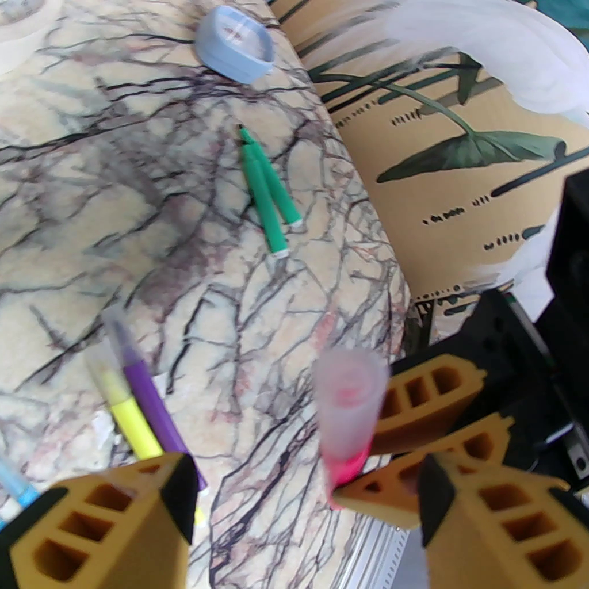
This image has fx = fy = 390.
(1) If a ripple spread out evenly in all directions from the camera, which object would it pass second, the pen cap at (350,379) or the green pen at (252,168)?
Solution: the green pen
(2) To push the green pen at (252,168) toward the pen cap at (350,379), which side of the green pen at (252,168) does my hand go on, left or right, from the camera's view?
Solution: left
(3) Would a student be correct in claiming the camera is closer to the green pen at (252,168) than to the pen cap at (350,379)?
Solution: no
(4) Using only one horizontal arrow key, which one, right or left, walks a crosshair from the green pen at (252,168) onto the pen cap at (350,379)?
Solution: right
